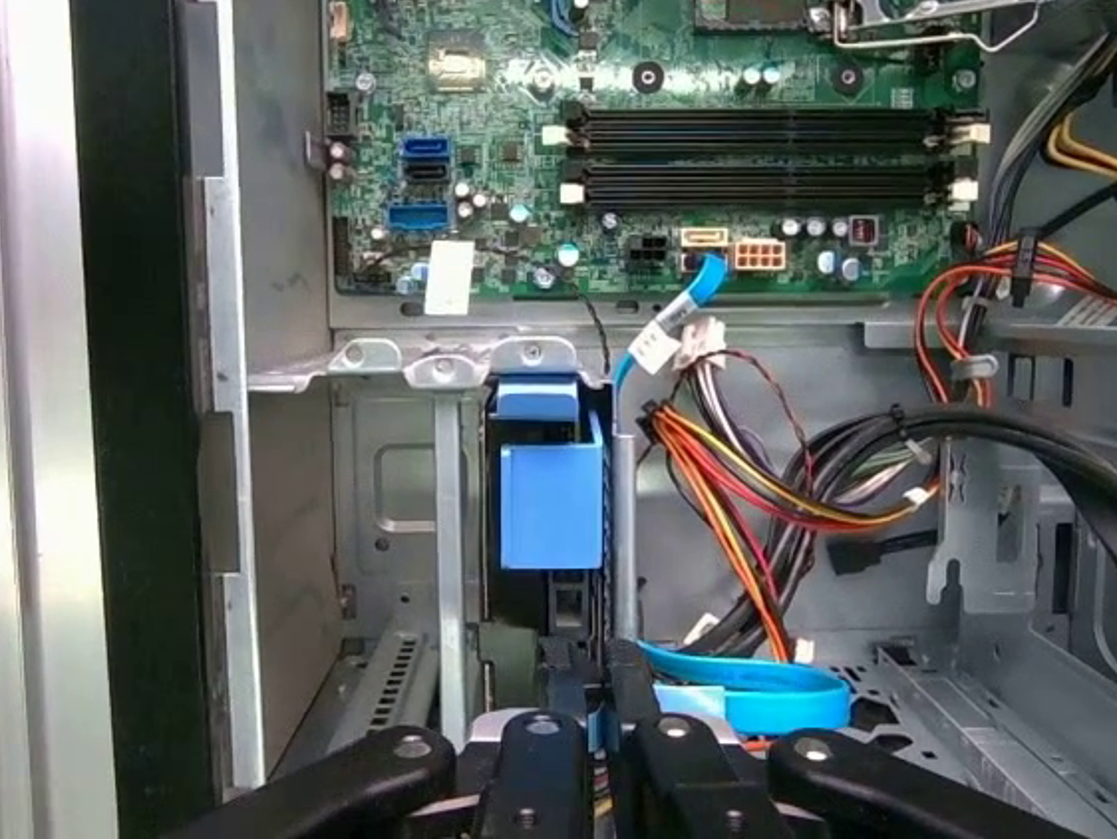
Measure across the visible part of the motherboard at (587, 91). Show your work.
Real span: about 24.3 cm
Edge pixels: (326, 91), (978, 91)
Span in the image = 978 - 326 = 652 px
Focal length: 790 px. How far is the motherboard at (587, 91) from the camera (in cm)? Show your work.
Depth = focal length * real span / span in the image = 790 * 24.3 / 652 = 29.4 cm
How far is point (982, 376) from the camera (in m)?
0.280
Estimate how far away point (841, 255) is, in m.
0.299
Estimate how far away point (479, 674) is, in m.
0.172
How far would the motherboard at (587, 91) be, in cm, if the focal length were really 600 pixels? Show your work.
Depth = focal length * real span / span in the image = 600 * 24.3 / 652 = 22.4 cm
